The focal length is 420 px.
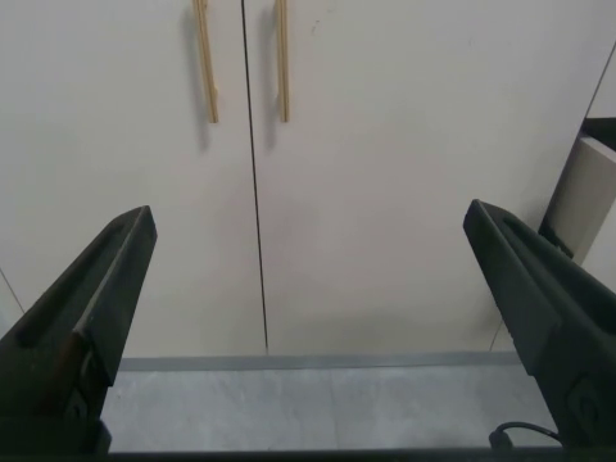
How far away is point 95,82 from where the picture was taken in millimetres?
439

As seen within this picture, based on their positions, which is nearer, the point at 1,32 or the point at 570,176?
the point at 1,32

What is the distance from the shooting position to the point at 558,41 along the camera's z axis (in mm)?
464

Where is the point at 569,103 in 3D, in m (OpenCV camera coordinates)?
(0.303, -0.149, 0.508)

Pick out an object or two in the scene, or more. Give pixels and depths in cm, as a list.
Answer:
- cupboard doors [386,193]: 55.9 cm

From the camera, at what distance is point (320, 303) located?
671mm

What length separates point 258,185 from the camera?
21.01 inches

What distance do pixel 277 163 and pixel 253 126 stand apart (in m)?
0.06

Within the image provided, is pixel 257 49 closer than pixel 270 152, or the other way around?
pixel 257 49

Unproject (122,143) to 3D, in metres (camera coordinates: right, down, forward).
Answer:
(-0.219, -0.104, 0.482)

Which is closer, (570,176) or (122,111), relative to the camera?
(122,111)

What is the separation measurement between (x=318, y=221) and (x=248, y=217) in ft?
0.32

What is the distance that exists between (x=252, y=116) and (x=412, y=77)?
0.601 ft

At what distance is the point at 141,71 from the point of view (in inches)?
17.19

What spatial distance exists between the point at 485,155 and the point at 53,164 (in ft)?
1.75

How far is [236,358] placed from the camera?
2.591 feet

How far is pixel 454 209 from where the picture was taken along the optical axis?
1.922ft

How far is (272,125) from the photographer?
1.604ft
